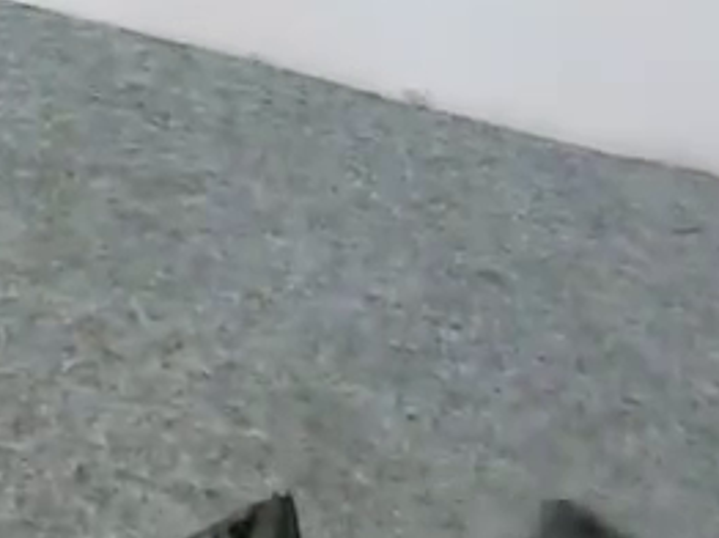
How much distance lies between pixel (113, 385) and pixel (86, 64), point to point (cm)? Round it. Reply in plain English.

Roughly 16 centimeters in a straight line.

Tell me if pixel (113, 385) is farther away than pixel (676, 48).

Nope

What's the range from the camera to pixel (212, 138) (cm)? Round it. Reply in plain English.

About 46 centimeters.

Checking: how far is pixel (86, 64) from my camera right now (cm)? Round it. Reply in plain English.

Around 48 centimeters.

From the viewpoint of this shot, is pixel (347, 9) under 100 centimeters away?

Yep

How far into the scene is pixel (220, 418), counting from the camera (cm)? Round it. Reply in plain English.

That's 37 centimeters.

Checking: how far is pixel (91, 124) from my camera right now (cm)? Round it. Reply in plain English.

The camera is 45 centimeters from pixel (91, 124).

